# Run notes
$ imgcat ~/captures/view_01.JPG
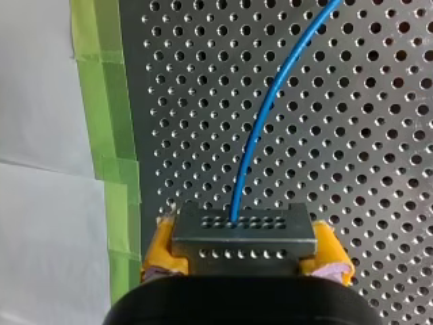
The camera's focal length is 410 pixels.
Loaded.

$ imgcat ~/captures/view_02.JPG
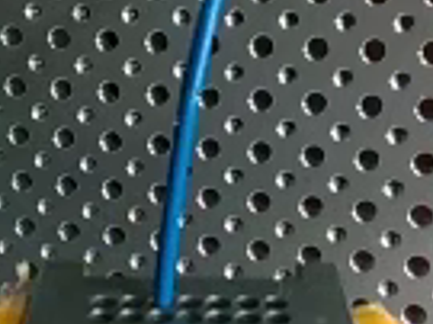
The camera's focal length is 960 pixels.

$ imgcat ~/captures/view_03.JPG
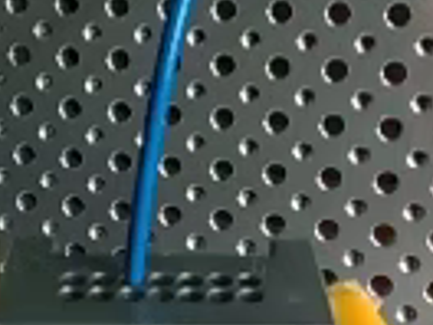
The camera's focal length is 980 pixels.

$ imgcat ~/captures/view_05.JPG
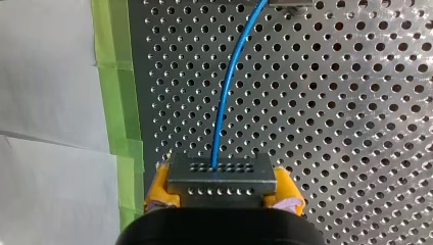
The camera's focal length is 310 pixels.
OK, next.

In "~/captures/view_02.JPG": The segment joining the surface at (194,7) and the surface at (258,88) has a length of 3.8 cm.
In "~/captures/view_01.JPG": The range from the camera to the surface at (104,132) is 41.0 cm.
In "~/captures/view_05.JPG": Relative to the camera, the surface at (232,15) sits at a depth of 33.2 cm.
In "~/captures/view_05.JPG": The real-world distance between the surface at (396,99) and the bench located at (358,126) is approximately 4.5 cm.
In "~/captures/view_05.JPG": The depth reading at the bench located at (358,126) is 33.1 cm.
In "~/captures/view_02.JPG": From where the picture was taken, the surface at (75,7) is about 36.7 cm away.
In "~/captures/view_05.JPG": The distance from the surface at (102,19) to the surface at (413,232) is 43.9 cm.
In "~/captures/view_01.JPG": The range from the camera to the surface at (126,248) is 44.7 cm.
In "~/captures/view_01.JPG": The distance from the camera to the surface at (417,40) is 29.8 cm.
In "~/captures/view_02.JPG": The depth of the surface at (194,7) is 35.5 cm.
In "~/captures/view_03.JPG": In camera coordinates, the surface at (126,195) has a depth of 38.2 cm.
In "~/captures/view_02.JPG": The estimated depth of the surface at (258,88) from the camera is 35.8 cm.
